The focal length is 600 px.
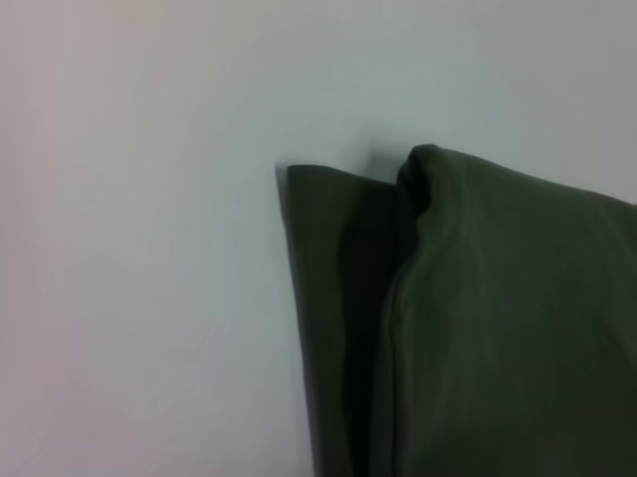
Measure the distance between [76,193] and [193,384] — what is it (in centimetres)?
6.1

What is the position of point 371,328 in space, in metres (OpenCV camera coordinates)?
(0.020, 0.029, 0.204)

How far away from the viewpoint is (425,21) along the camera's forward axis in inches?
10.50

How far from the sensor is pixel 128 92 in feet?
0.58

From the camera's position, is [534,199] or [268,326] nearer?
[268,326]

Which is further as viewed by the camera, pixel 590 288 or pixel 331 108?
pixel 590 288

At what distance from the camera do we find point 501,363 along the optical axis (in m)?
0.23

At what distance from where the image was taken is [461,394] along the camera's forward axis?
207mm

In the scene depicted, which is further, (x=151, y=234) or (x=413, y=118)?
(x=413, y=118)

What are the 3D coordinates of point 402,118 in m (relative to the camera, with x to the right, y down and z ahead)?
(0.037, -0.050, 0.245)

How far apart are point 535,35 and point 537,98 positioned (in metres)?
0.04

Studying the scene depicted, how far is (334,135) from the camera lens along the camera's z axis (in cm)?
22.1

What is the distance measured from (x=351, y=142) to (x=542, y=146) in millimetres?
124

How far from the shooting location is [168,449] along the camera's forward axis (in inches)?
6.32

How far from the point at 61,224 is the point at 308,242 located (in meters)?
0.07

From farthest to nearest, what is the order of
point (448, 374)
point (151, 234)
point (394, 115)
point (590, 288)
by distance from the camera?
point (590, 288), point (394, 115), point (448, 374), point (151, 234)

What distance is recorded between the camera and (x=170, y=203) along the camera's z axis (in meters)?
0.18

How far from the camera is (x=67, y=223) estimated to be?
158 mm

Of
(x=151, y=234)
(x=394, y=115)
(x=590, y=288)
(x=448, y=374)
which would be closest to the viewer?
(x=151, y=234)

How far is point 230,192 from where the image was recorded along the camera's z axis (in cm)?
19.0

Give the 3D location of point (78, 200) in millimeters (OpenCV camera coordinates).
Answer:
(-62, -11, 161)

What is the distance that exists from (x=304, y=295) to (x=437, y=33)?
146mm

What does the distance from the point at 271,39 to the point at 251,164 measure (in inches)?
1.95
